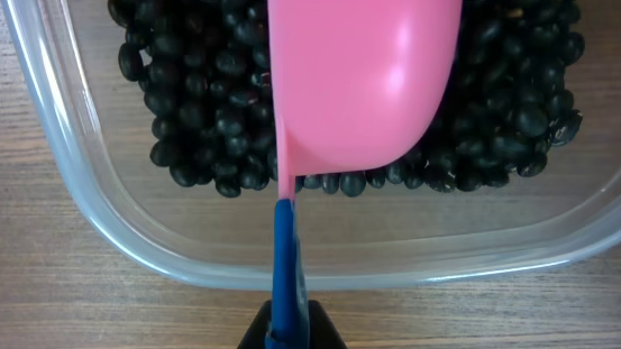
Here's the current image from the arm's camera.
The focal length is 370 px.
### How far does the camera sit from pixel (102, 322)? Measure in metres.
0.202

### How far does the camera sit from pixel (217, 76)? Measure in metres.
0.122

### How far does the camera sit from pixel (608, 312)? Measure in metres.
0.205

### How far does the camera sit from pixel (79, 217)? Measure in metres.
0.177

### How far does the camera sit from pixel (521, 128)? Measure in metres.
0.118

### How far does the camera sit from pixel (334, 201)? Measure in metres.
0.176

